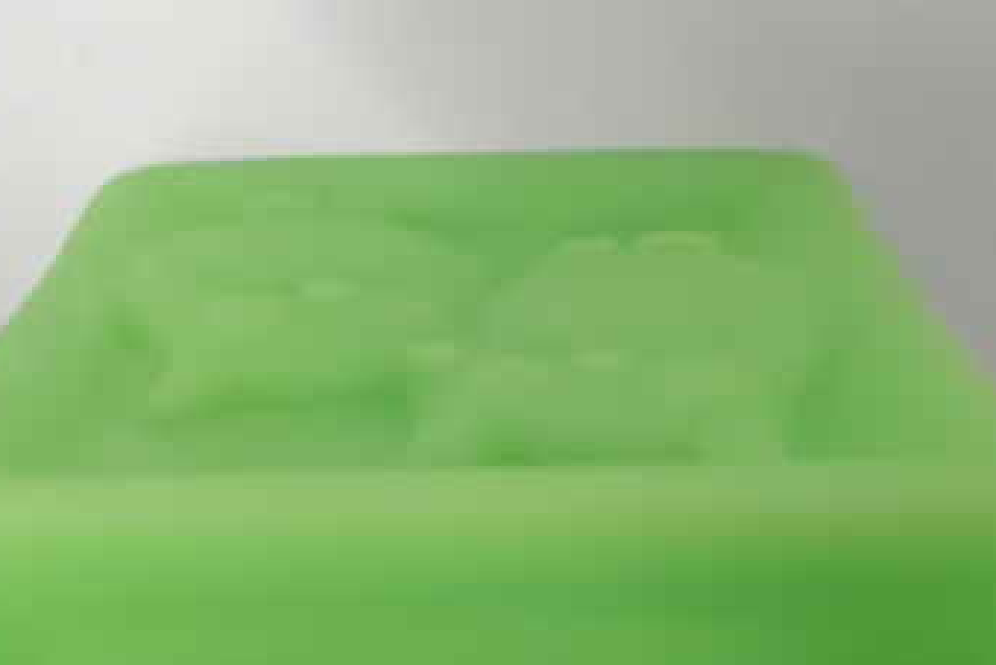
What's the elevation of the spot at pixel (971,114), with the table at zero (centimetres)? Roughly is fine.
It's 0 cm up.
